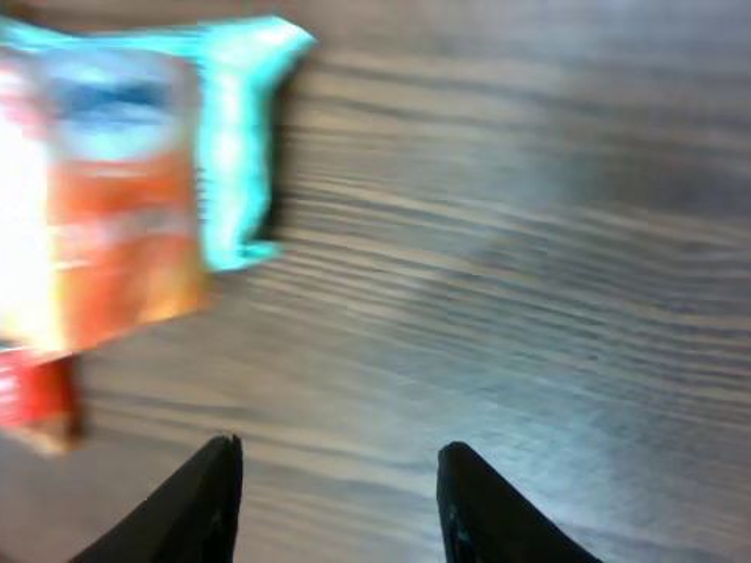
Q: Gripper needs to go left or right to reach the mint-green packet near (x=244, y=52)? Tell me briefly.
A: The answer is left.
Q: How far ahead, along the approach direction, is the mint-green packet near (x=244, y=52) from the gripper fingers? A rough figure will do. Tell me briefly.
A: Around 3 in to go.
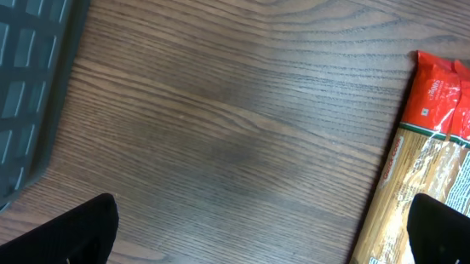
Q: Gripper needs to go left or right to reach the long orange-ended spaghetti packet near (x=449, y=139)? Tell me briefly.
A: The answer is right.
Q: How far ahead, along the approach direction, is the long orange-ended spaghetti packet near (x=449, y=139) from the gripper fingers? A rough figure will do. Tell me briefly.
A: Around 5 in to go.
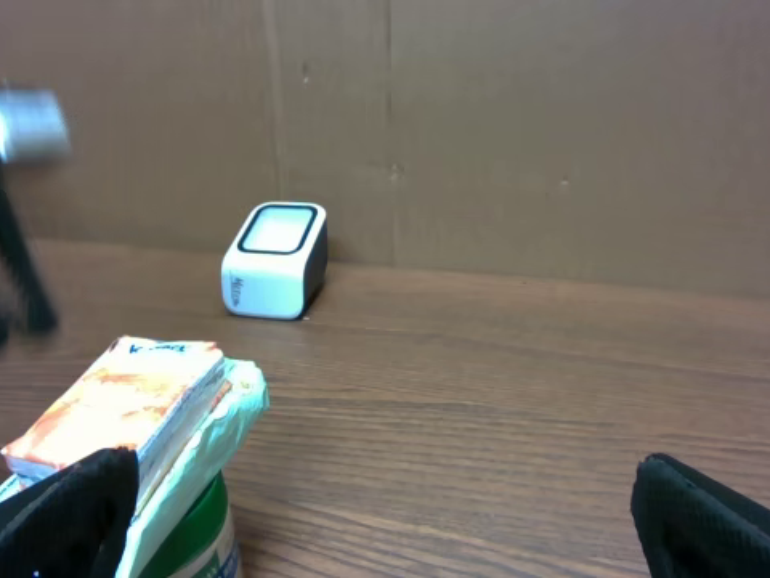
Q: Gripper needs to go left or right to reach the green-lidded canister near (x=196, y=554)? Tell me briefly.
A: The answer is left.
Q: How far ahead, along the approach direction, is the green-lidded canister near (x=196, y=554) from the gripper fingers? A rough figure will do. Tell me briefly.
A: Around 3 in to go.
